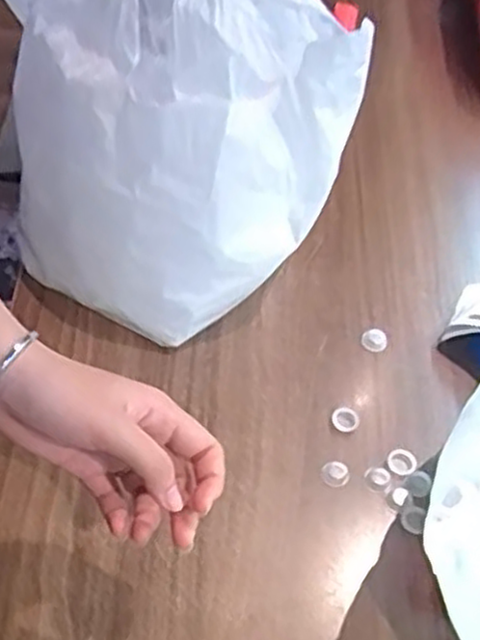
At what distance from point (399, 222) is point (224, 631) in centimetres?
43.3

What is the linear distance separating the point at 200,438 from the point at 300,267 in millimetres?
306

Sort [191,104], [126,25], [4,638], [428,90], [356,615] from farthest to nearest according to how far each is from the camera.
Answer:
[428,90]
[126,25]
[191,104]
[356,615]
[4,638]

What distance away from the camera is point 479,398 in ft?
1.718

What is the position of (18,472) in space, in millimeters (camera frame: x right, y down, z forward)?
(-161, 110, 527)

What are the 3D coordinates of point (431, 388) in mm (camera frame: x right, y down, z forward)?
(153, 59, 632)

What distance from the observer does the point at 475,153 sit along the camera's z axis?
0.810 meters

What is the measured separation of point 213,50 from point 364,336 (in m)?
0.246

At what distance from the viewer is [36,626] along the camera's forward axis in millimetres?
451

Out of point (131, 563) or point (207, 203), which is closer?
point (131, 563)

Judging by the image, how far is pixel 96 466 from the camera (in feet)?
1.432

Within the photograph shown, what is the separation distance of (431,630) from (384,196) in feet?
1.386

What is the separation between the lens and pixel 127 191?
1.877 feet

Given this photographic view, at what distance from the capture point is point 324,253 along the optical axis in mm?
714

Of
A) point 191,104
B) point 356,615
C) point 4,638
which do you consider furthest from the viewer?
point 191,104

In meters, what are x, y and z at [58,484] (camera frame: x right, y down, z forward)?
(-0.130, 0.117, 0.520)

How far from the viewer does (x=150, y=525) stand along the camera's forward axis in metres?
0.412

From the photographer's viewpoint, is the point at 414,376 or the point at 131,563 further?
the point at 414,376

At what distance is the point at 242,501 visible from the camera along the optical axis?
1.768 feet

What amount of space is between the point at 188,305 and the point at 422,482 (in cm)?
22.1

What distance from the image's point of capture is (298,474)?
21.82 inches

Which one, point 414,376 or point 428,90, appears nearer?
point 414,376

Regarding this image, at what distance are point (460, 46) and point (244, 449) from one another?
22.40 inches
